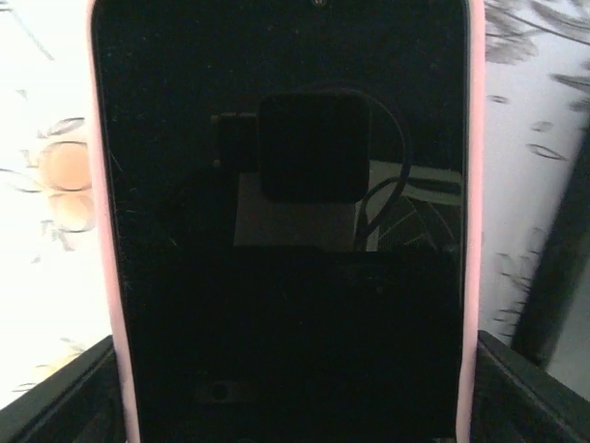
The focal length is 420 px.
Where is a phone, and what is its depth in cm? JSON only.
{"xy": [286, 143], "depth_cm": 7.9}
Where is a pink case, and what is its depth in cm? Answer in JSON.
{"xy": [124, 365], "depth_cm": 8.7}
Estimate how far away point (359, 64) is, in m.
0.077
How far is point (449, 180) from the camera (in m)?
0.080
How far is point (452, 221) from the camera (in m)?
0.081
